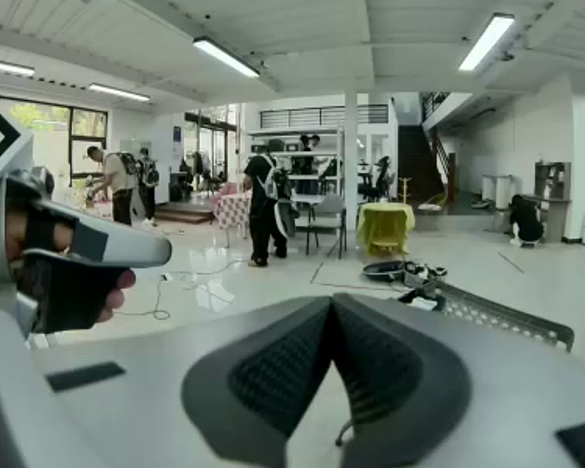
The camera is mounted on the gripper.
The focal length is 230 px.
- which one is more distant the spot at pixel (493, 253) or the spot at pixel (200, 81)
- the spot at pixel (200, 81)
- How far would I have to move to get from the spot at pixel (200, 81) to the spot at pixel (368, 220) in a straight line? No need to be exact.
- approx. 14 feet
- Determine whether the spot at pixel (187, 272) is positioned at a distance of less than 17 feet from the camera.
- yes
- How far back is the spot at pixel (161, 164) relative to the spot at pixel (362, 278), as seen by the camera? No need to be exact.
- approx. 11 feet
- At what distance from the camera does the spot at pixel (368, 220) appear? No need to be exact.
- approx. 9 feet
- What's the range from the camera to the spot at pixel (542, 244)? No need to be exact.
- approx. 8 feet
